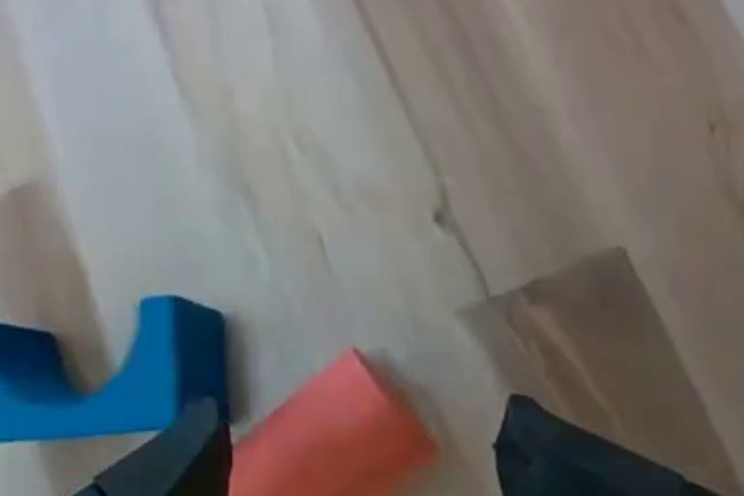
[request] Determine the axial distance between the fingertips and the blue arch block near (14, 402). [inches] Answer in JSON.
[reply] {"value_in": 1.3}
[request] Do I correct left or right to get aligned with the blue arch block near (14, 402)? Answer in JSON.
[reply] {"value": "left"}
